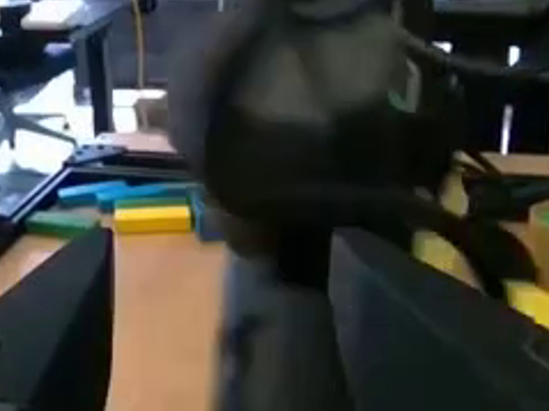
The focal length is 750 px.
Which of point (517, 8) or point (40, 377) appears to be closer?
point (40, 377)

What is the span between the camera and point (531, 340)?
0.077 m

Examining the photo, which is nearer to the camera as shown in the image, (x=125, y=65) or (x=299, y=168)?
(x=299, y=168)

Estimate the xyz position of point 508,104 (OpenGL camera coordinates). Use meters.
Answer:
(0.303, 0.136, -1.043)

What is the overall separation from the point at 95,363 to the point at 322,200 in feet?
0.402

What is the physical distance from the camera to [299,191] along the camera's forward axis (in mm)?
199

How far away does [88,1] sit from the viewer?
236.2cm

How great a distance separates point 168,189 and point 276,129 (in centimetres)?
60.0

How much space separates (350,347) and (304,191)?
10.0cm

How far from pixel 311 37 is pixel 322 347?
83 mm

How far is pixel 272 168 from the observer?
0.640 ft

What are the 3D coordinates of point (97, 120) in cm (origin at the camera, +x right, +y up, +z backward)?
(-67.0, 32.0, -274.5)

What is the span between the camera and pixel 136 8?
245.8 cm

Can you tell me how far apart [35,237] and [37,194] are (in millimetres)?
80

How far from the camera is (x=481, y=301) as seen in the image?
0.086 metres

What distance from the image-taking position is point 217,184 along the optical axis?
0.662 ft

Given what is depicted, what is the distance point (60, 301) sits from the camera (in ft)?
0.253

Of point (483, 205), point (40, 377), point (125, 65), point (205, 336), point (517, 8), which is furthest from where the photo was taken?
point (125, 65)

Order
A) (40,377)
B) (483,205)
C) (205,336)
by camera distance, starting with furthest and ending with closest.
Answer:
(483,205) > (205,336) > (40,377)

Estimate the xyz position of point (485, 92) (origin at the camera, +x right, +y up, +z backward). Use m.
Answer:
(0.273, 0.151, -1.037)

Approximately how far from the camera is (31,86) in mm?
2944
